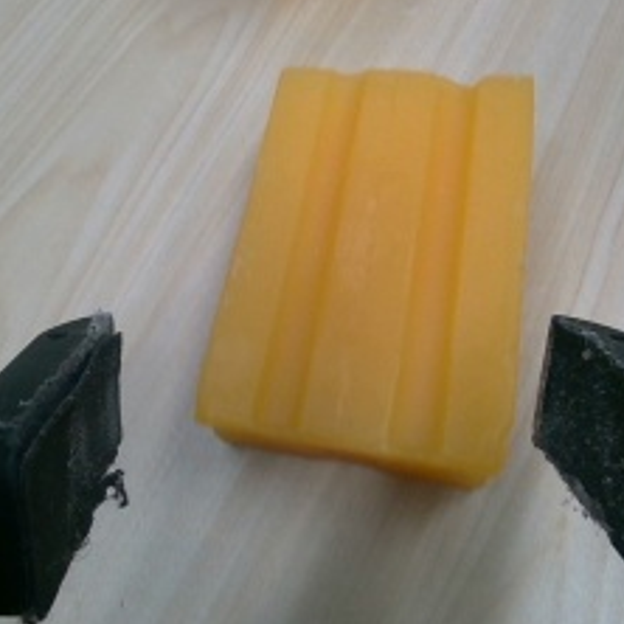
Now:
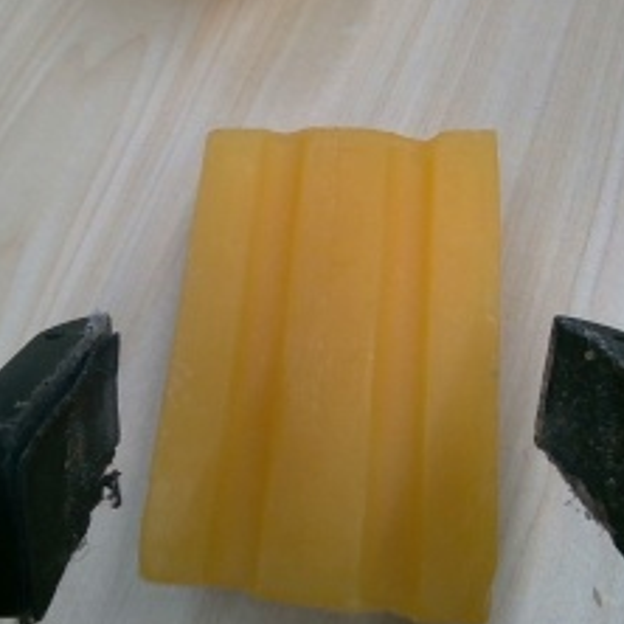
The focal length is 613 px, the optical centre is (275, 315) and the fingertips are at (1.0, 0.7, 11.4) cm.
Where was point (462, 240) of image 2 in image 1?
[498, 163]
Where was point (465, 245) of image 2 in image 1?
[500, 167]
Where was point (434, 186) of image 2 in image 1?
[476, 120]
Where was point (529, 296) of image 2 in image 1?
[548, 257]
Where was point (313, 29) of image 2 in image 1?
[375, 9]
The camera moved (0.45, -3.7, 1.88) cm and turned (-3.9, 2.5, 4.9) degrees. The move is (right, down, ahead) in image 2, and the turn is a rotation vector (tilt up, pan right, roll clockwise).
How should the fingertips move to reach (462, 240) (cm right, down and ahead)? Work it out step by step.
Match in image 1: (498, 163)
Lens distortion: small
With the camera's turn undone = (498, 163) rotated by (3.9, -2.5, -4.9) degrees = (457, 103)
Shift in y = 103 - 240 = -137 px
Pixels from centre = 103 - 315 = -212 px
Depth = (focal length × move down - pixels from centre × move ahead) / shift = (613 × (-3.7) - (-212) × 1.88) / (-137) = (-2268.1 - (-398.56)) / (-137) = -1869.54 / (-137) = 13.6 cm
Right of the camera = (x - centre x) × depth / focal length = (462 - 275) × 13.6 / 613 = 4.1 cm
Down from the camera = (y - centre y) × depth / focal length = (240 - 315) × 13.6 / 613 = -1.7 cm
From the fingertips = (right, down, depth) - fingertips = (4.1, -1.7, 13.6) - (1.0, 0.7, 11.4) = (3.1, -2.4, 2.2) cm
Between the fingers? no
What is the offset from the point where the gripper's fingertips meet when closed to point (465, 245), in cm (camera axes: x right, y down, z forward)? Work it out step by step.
Match in image 1: (500, 167)
Lens distortion: small
With the camera's turn undone = (500, 167) rotated by (3.9, -2.5, -4.9) degrees = (459, 107)
Shift in y = 107 - 245 = -138 px
Pixels from centre = 107 - 315 = -208 px
Depth = (focal length × move down - pixels from centre × move ahead) / shift = (613 × (-3.7) - (-208) × 1.88) / (-138) = (-2268.1 - (-391.04)) / (-138) = -1877.06 / (-138) = 13.6 cm
Right of the camera = (x - centre x) × depth / focal length = (465 - 275) × 13.6 / 613 = 4.2 cm
Down from the camera = (y - centre y) × depth / focal length = (245 - 315) × 13.6 / 613 = -1.6 cm
From the fingertips = (right, down, depth) - fingertips = (4.2, -1.6, 13.6) - (1.0, 0.7, 11.4) = (3.2, -2.3, 2.2) cm
Between the fingers? no
